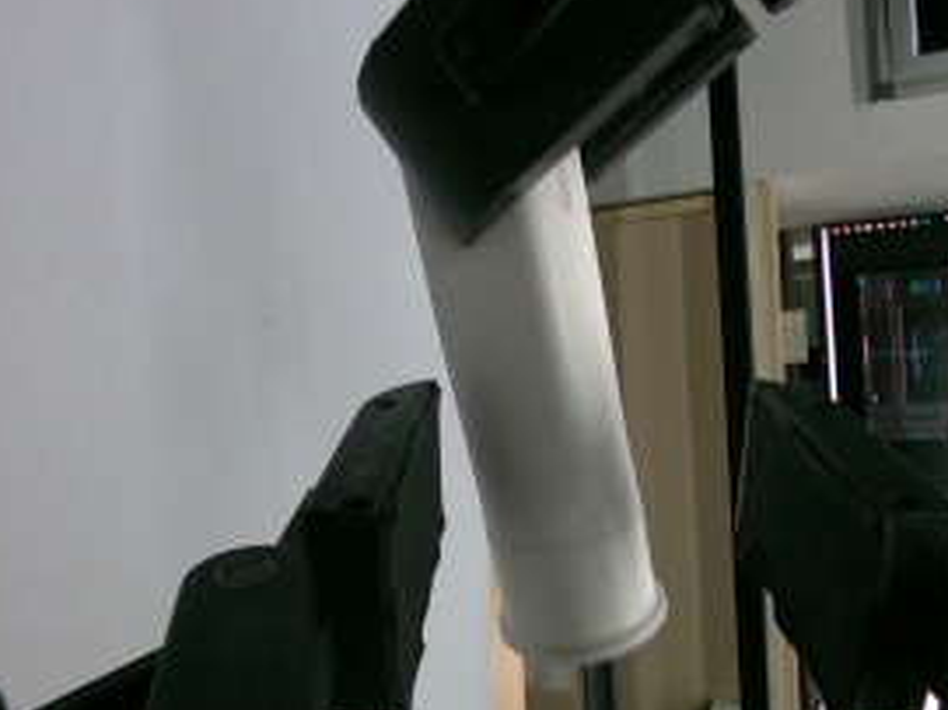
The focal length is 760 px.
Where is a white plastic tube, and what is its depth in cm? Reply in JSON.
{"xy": [515, 285], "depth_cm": 9.7}
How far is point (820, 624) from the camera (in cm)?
7.9
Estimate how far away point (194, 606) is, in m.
0.061
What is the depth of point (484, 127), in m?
0.084
